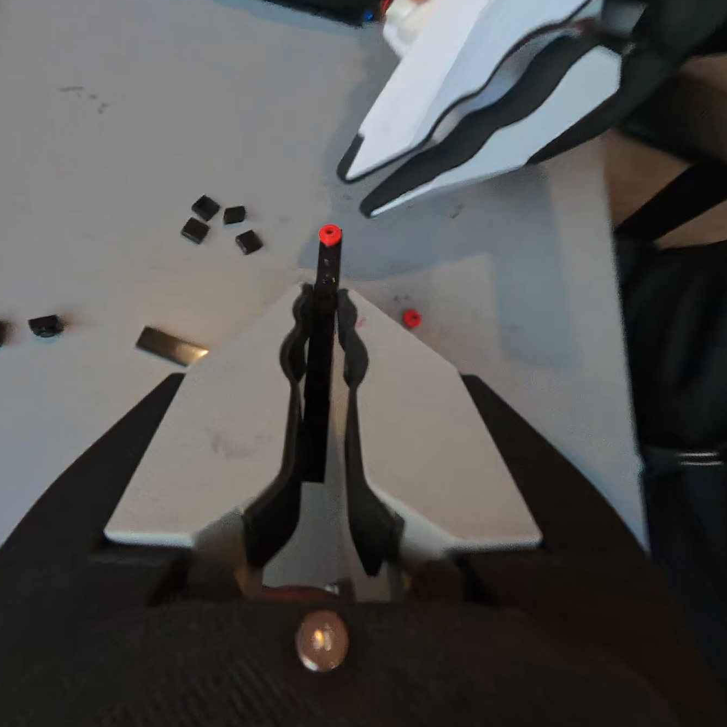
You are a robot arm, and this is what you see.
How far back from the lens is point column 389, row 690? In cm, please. I'd say 4.9 cm.
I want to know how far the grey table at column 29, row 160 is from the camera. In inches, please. About 5.7 in.
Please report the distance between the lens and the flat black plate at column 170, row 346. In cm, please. 15.0 cm.
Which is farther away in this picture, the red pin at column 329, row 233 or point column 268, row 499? The red pin at column 329, row 233 sits farther back.
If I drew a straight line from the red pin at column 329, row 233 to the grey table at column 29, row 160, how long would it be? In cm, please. Approximately 11.3 cm.
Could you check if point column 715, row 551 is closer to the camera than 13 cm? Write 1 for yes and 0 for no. 0
